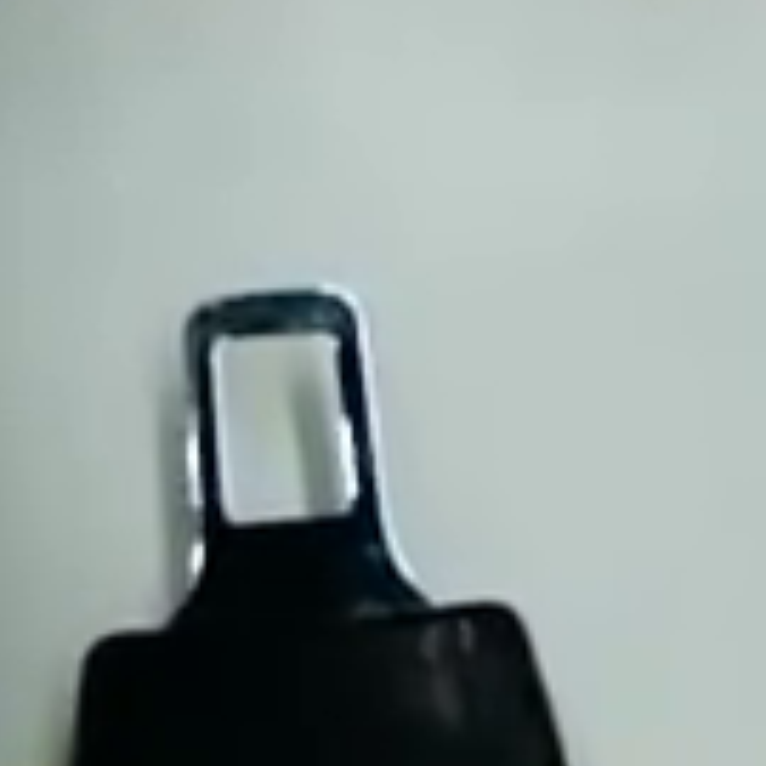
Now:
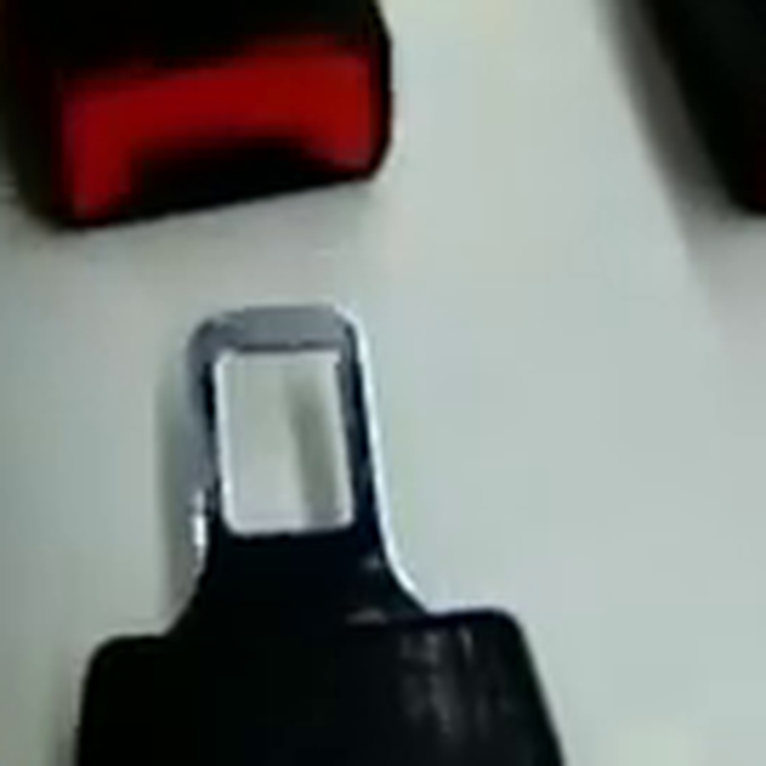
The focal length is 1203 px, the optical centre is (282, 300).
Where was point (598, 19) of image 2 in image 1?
out of view
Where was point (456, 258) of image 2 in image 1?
out of view
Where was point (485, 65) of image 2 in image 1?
out of view
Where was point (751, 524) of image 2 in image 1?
[621, 62]
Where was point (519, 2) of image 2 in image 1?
out of view
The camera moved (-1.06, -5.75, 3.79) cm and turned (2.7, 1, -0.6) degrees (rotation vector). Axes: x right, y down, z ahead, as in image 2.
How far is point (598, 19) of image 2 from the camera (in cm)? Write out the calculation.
Match in image 1: out of view, so can't triangulate
Estimated depth ≈ 19.5 cm
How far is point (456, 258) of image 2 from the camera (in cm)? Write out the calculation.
Match in image 1: out of view, so can't triangulate
Estimated depth ≈ 16.8 cm
